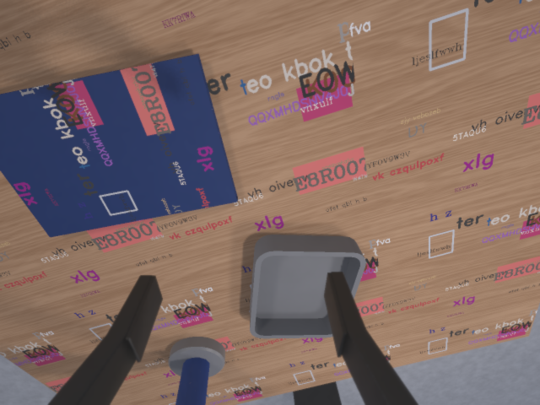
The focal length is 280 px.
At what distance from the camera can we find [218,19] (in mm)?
236

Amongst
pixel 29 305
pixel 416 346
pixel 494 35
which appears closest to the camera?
pixel 494 35

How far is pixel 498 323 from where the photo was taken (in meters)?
0.492

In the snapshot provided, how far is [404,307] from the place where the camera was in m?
0.450

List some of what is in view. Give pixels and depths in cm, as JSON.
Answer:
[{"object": "book", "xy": [116, 147], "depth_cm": 27.3}, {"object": "tray", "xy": [299, 283], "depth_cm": 39.9}]

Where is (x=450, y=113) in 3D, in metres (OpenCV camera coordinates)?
(0.188, -0.092, 0.292)

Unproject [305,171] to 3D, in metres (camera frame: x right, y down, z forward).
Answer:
(0.039, -0.034, 0.314)

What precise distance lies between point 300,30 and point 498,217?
343mm

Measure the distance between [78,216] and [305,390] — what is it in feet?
6.777

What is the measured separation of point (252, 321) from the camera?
39.1cm

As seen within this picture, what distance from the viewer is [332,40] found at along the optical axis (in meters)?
0.250

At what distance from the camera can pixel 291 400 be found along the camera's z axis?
224.0 cm

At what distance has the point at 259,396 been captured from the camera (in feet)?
1.839

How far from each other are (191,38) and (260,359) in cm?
48.8

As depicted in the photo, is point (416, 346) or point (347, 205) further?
point (416, 346)

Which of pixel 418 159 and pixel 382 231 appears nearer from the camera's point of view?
pixel 418 159

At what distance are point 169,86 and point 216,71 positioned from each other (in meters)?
0.044

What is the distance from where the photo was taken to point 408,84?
0.899 feet
